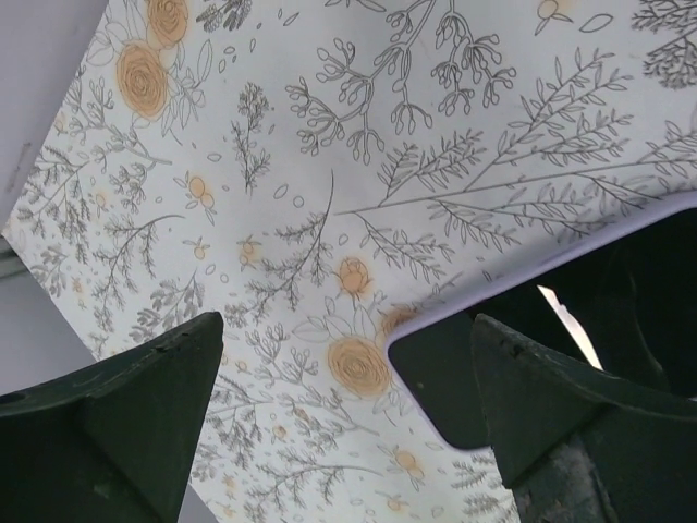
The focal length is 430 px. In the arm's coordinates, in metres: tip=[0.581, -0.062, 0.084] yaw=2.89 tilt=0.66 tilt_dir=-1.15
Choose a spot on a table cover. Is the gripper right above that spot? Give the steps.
Table cover: at (308, 169)
Going straight down, the gripper lands at: (406, 262)
Gap right in the picture ≈ -0.052 m
Gap up in the picture ≈ 0.040 m
Picture right, in the arm's axes = (cos(yaw), sin(yaw)) = (cos(2.89), sin(2.89)) = (-0.969, 0.249)
Picture up, in the arm's axes = (-sin(yaw), cos(yaw)) = (-0.249, -0.969)
Move = gap right × picture right + gap up × picture up = -0.052 × (-0.969, 0.249) + 0.040 × (-0.249, -0.969) = (0.040, -0.052) m
Goal = tip + move = (0.581, -0.062) + (0.040, -0.052) = (0.621, -0.114) m
Distance to move = √(0.040² + (-0.052)²) = 0.066 m
Lined up (within 0.02 m)? 0.066 ≥ 0.02, so no
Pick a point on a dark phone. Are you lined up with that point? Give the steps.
Dark phone: at (630, 291)
Going straight down, the gripper lands at: (406, 262)
Gap right in the picture ≈ 0.091 m
Gap up in the picture ≈ 0.009 m, after correcting for the viewing angle (in raw pixels, the point is below the landing spot)
Picture right, in the arm's axes = (cos(yaw), sin(yaw)) = (cos(2.89), sin(2.89)) = (-0.969, 0.249)
Picture up, in the arm's axes = (-sin(yaw), cos(yaw)) = (-0.249, -0.969)
Move = gap right × picture right + gap up × picture up = 0.091 × (-0.969, 0.249) + 0.009 × (-0.249, -0.969) = (-0.090, 0.014) m
Goal = tip + move = (0.581, -0.062) + (-0.090, 0.014) = (0.491, -0.048) m
Distance to move = √((-0.090)² + 0.014²) = 0.091 m
Lined up (within 0.02 m)? 0.091 ≥ 0.02, so no
